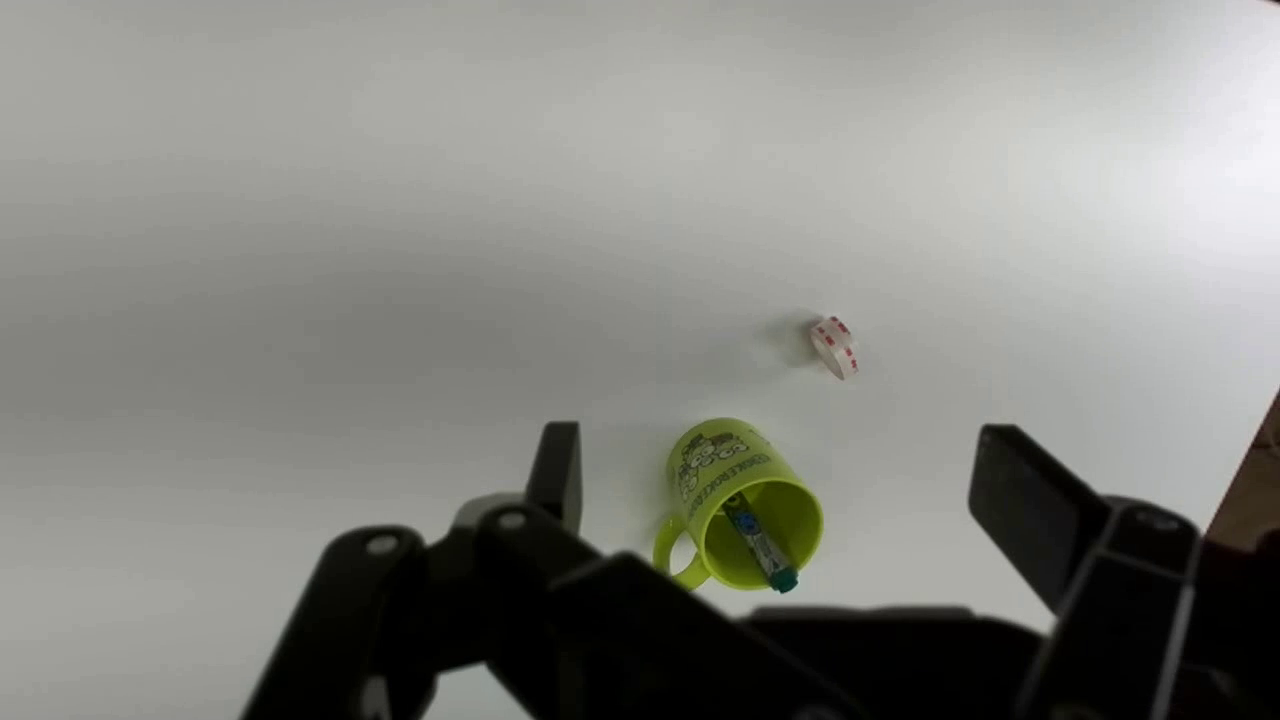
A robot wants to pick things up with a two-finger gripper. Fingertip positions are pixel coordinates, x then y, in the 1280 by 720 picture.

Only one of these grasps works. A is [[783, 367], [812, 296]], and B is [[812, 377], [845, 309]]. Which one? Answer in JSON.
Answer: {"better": "B", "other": "slips"}

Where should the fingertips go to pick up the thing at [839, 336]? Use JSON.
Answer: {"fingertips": [[806, 358], [853, 328]]}

